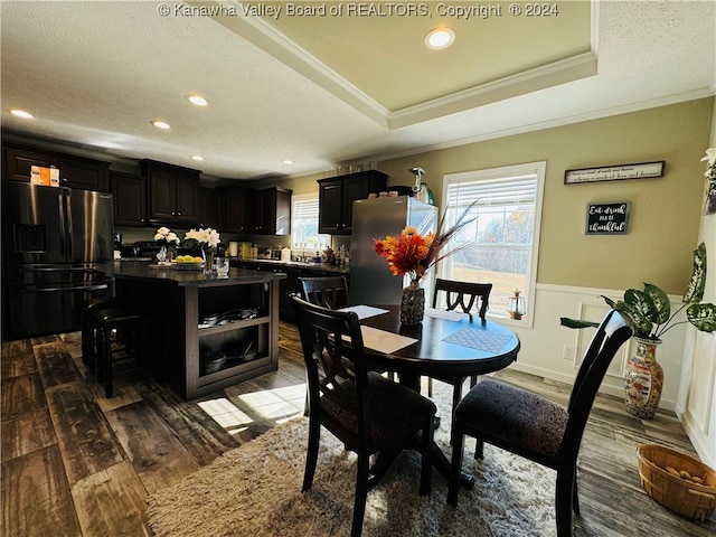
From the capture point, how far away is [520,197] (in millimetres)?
3010

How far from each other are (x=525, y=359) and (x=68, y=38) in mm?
4447

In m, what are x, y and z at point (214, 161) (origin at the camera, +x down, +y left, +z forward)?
(-1.73, 2.32, 4.62)

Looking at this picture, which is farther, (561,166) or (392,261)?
(561,166)

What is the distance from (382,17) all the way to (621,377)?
3.39m

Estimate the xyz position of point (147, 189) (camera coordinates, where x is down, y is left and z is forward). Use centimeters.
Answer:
(-126, 337, 457)

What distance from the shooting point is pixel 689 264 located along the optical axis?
2256mm

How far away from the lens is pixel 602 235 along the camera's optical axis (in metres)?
2.57

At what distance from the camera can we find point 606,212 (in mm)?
2523

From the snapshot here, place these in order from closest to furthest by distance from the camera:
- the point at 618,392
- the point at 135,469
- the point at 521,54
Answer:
the point at 135,469
the point at 521,54
the point at 618,392

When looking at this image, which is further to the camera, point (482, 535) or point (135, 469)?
point (135, 469)

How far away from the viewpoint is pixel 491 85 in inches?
94.4

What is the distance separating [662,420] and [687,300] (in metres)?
0.94

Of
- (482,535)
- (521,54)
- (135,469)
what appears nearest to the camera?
(482,535)

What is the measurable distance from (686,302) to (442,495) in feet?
7.25

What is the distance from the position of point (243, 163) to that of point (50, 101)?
7.42ft

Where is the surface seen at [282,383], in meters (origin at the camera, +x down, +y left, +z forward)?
(1.02, 0.67, 2.54)

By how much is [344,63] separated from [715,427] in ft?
10.9

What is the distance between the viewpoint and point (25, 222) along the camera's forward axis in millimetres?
3258

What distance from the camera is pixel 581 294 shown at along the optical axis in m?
2.67

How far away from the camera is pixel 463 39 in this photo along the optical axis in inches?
74.7

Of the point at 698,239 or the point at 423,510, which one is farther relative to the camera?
the point at 698,239

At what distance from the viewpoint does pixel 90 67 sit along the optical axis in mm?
2117
